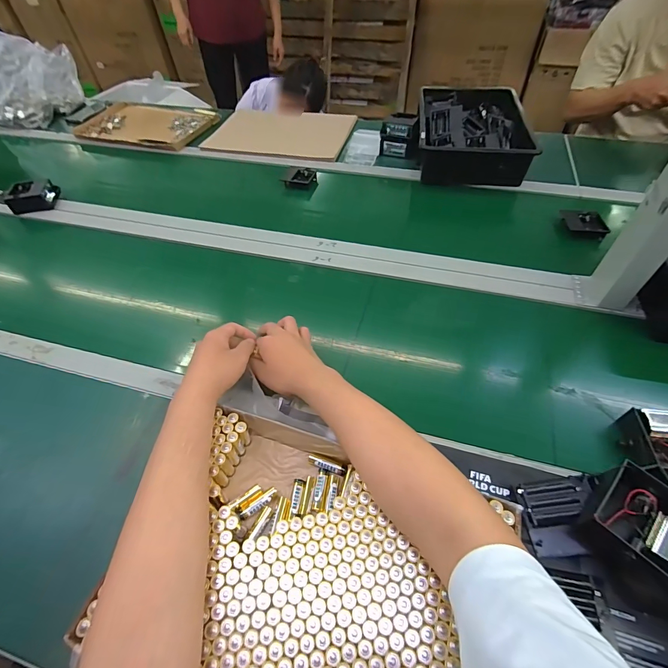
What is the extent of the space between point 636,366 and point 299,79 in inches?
53.13

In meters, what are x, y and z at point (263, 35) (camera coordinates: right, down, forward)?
(-0.394, -1.673, 2.020)

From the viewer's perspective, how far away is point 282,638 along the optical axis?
322 millimetres

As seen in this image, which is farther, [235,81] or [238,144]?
[235,81]

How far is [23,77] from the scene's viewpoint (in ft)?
4.099

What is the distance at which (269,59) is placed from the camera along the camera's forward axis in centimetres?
207.6

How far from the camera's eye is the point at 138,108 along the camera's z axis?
4.134ft

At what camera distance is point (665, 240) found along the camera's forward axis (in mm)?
510

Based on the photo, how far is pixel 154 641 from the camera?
0.275 m

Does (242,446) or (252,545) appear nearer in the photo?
(252,545)

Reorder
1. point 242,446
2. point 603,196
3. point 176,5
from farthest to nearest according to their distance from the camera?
point 176,5 → point 603,196 → point 242,446

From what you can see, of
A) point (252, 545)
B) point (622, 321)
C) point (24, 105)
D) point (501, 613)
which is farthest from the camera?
point (24, 105)

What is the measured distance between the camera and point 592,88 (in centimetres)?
114.4

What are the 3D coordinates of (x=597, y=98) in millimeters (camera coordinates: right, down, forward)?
(832, -745, 1140)

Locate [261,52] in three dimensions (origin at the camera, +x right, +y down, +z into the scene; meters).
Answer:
(-0.417, -1.626, 2.081)

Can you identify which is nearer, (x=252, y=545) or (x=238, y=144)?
(x=252, y=545)

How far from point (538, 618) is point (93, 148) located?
149.1 centimetres

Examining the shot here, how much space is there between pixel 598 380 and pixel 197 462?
71.8cm

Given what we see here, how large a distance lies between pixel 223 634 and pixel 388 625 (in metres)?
0.150

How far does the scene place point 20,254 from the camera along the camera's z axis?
1.134 meters

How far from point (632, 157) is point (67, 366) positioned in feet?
5.132

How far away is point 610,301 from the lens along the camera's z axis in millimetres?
605

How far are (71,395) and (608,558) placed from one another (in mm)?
867
